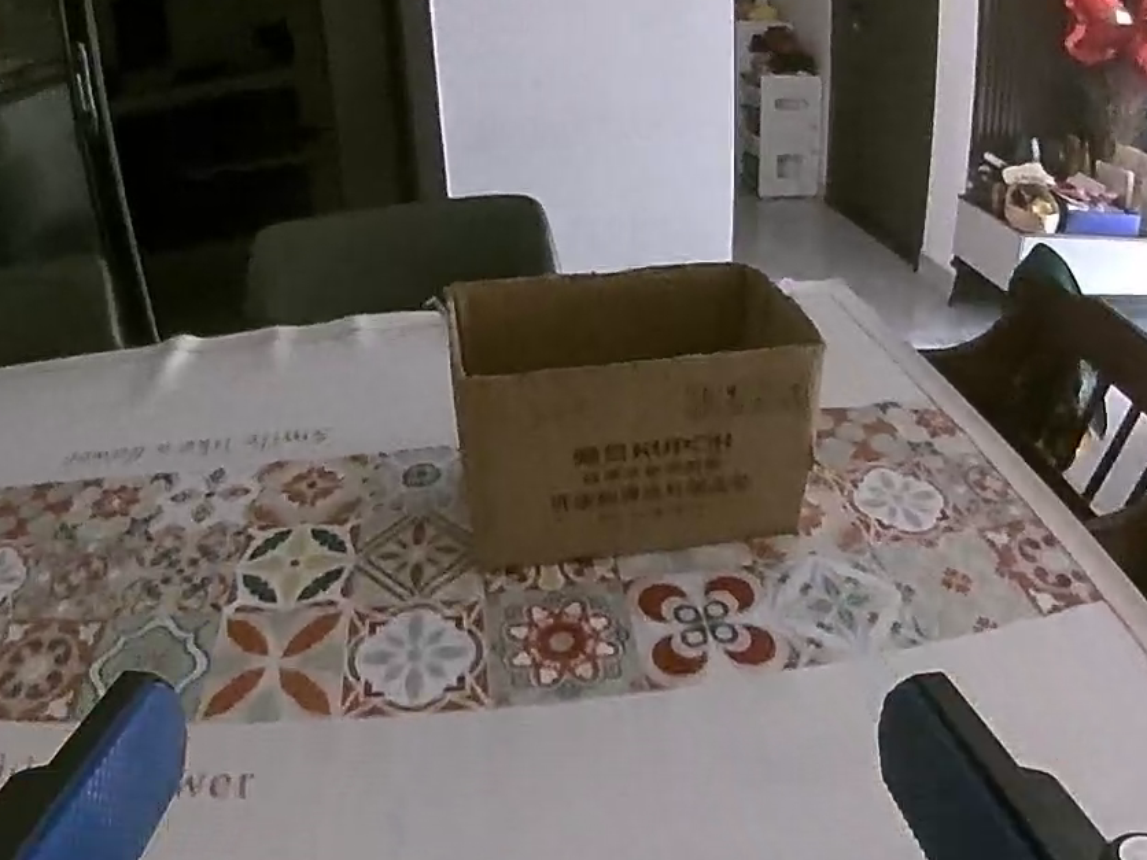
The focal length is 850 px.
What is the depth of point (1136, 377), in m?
0.664
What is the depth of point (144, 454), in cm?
72.0
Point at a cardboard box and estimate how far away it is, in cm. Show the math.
Position in the image: (645, 408)
Edge pixels: (458, 427), (815, 397)
Apparent size = √((815 - 458)² + (427 - 397)²) = 358 px
Physical size ≈ 22.2 cm
Distance from the camera = focal length · physical size / apparent size = 850 · 22.2 / 358 = 52.7 cm
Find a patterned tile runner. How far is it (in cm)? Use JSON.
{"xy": [286, 587], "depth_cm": 55.9}
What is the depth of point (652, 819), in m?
0.389
